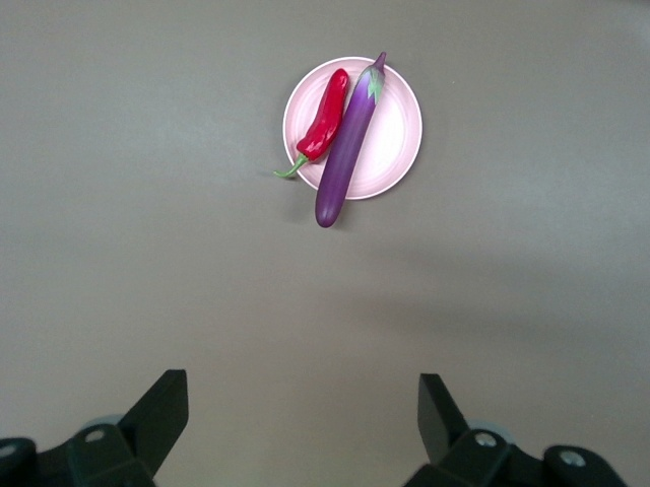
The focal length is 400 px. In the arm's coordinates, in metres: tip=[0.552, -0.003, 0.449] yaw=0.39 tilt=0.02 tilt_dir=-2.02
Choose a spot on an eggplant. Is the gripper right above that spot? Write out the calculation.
Eggplant: pixel (347, 142)
Going straight down, the gripper lands at: (326, 258)
Gap right in the image: about 0.033 m
Gap up in the image: about 0.165 m
Image right, in the arm's axes = (cos(yaw), sin(yaw)) = (cos(0.39), sin(0.39)) = (0.925, 0.380)
Image up, in the arm's axes = (-sin(yaw), cos(yaw)) = (-0.380, 0.925)
Move = gap right * image right + gap up * image up = 0.033 * (0.925, 0.380) + 0.165 * (-0.380, 0.925) = (-0.032, 0.165) m
Target = tip + move = (0.552, -0.003) + (-0.032, 0.165) = (0.520, 0.162) m
Distance to move = sqrt((-0.032)^2 + 0.165^2) = 0.168 m
Lined up (within 0.02 m)? 0.168 >= 0.02, so no
